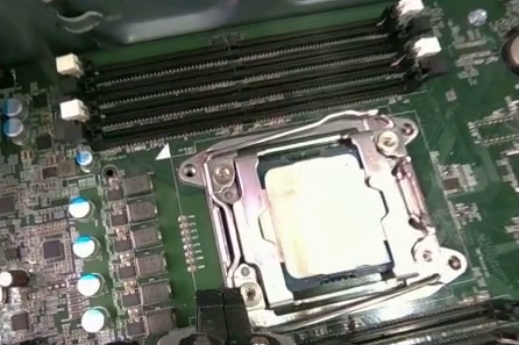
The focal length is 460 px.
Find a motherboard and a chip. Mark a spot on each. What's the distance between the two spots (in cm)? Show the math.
Motherboard: pixel (317, 164), depth ≈ 18.2 cm
Chip: pixel (135, 185), depth ≈ 18.1 cm
Gap across the image ≈ 7.2 cm
Depth gap = 18.2 − 18.1 = 0.1 cm
Straight-line distance = √(gap across the image² + depth gap²) = √(7.2² + 0.1²) = 7.2 cm
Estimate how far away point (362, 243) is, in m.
0.174
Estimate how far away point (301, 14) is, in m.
0.212
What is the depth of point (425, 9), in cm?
21.5
